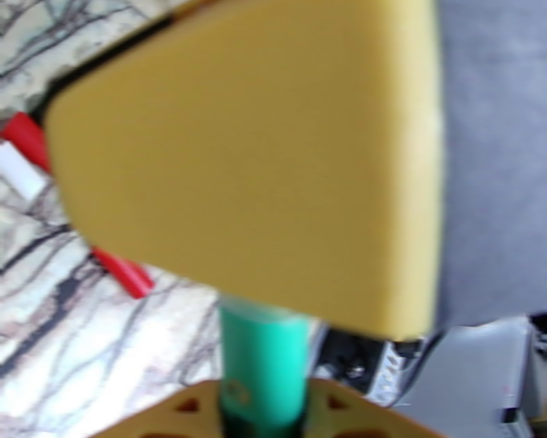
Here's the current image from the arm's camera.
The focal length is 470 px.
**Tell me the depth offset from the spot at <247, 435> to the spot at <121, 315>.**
0.169 m

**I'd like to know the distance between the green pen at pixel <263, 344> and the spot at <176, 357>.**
0.212 m

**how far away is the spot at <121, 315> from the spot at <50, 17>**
0.186 m

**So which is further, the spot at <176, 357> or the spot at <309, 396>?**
The spot at <176, 357>

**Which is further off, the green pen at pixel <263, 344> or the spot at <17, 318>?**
The spot at <17, 318>

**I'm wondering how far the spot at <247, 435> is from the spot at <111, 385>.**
0.184 m

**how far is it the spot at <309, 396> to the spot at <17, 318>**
0.179 m

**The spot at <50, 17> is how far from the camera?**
0.241 m

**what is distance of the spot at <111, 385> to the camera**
0.230 m

